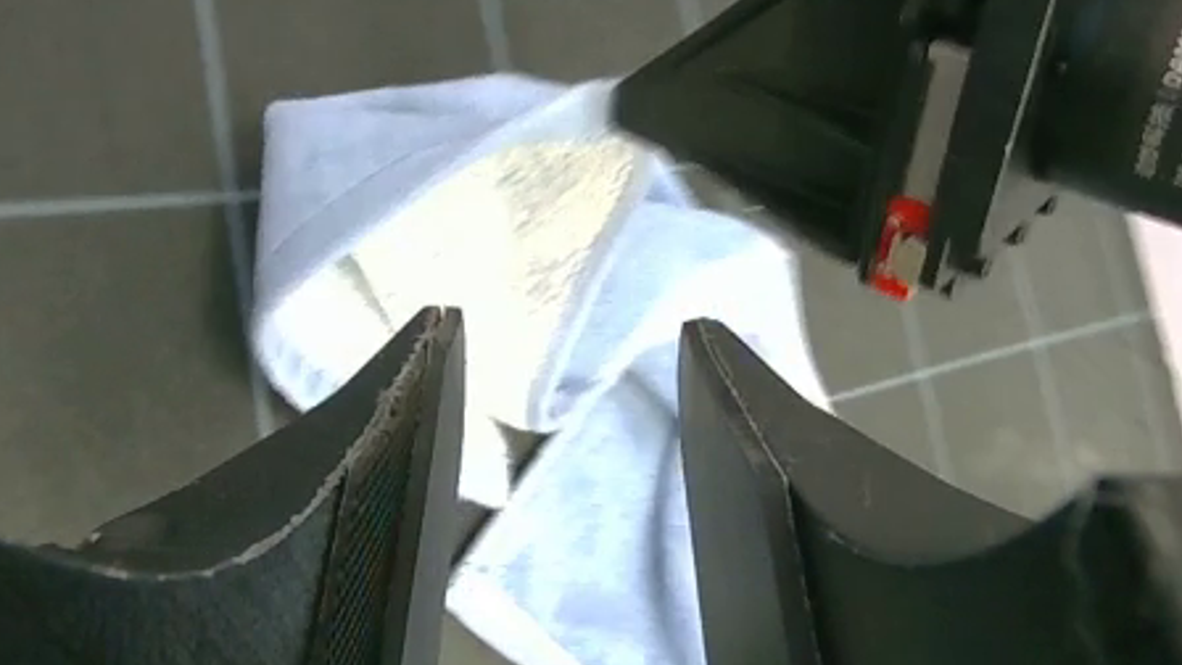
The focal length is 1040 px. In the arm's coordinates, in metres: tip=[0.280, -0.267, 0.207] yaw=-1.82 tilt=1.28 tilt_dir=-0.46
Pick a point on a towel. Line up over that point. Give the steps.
Towel: at (489, 196)
Spot straight below the gripper: (190, 465)
Error right in the picture ≈ 0.057 m
Error up in the picture ≈ 0.073 m
Picture right, in the arm's axes = (cos(yaw), sin(yaw)) = (cos(-1.82), sin(-1.82)) = (-0.247, -0.969)
Picture up, in the arm's axes = (-sin(yaw), cos(yaw)) = (0.969, -0.247)
Move = error right * picture right + error up * picture up = 0.057 * (-0.247, -0.969) + 0.073 * (0.969, -0.247) = (0.057, -0.073) m
Target = tip + move = (0.280, -0.267) + (0.057, -0.073) = (0.337, -0.340) m
Distance to move = sqrt(0.057^2 + (-0.073)^2) = 0.093 m
Lined up before moving (within 0.02 m)? 0.093 >= 0.02, so no
